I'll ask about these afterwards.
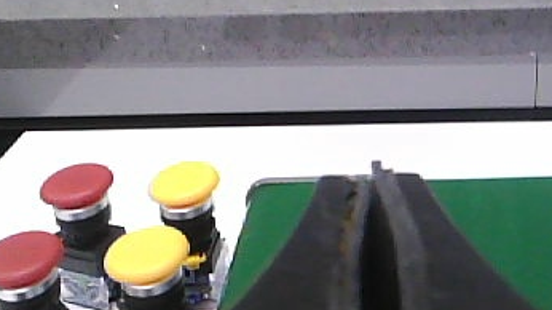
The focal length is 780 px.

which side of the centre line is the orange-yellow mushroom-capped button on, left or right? Left
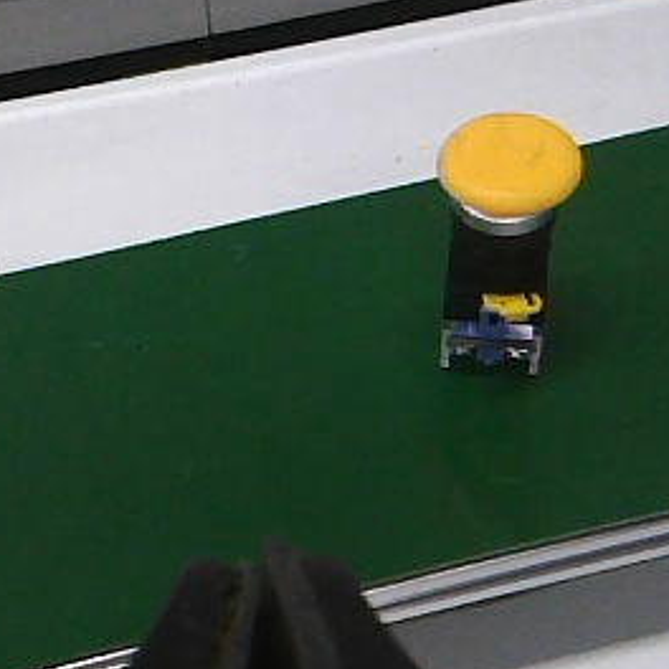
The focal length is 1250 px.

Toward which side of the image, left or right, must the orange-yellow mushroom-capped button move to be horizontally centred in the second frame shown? Left
